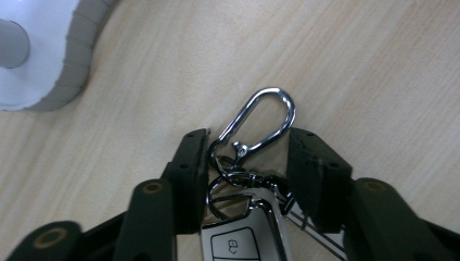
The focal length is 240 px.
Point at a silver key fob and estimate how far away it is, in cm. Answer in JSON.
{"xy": [244, 237], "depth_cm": 9.4}
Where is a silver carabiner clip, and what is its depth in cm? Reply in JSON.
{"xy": [244, 149], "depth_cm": 11.0}
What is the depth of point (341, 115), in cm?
10.7
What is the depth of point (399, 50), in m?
0.102
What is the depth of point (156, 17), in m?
0.109
